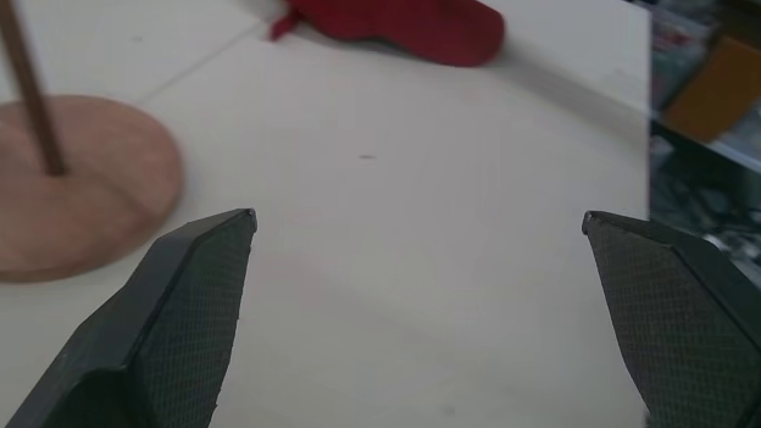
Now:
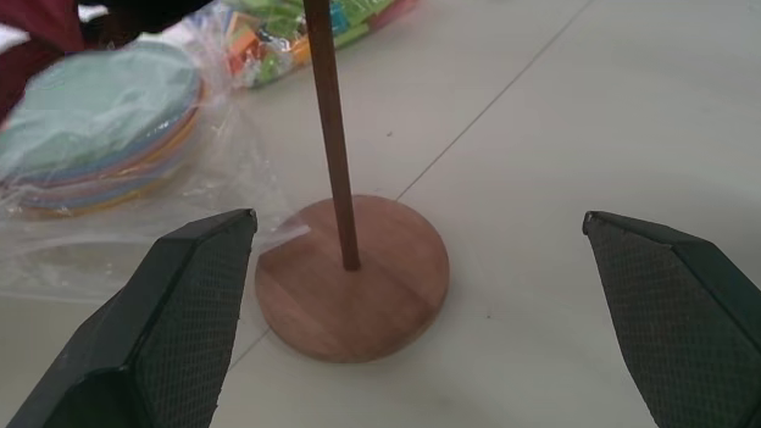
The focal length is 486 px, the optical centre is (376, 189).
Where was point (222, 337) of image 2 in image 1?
on the gripper
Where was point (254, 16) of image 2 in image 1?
out of view
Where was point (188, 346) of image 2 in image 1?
on the gripper
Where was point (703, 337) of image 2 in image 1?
on the gripper
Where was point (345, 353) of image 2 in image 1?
[29, 268]
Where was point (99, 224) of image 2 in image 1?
out of view
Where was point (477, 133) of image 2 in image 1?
[241, 48]
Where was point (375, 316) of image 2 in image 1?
[77, 226]
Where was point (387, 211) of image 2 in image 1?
[115, 115]
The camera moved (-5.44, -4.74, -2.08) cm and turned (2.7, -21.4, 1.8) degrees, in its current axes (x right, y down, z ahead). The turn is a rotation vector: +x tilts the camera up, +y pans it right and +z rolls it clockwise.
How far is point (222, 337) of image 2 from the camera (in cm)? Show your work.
In image 1: it moves with the camera, so can't triangulate
Depth by eye: about 8.1 cm
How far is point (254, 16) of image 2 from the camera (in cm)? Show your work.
In image 1: out of view, so can't triangulate
Depth by eye: about 53.1 cm
